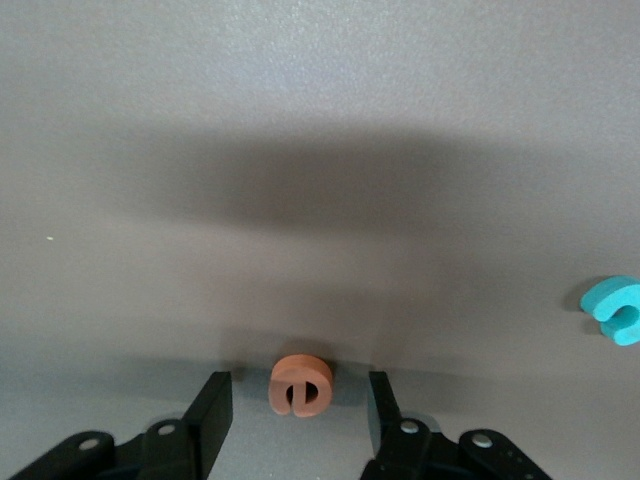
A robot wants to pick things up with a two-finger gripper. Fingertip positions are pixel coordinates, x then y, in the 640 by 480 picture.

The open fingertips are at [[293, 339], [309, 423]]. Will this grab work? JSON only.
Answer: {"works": true}

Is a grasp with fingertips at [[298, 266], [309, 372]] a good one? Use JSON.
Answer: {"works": false, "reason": "finger_hits_object"}

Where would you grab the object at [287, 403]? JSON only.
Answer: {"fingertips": [[244, 380], [360, 385]]}

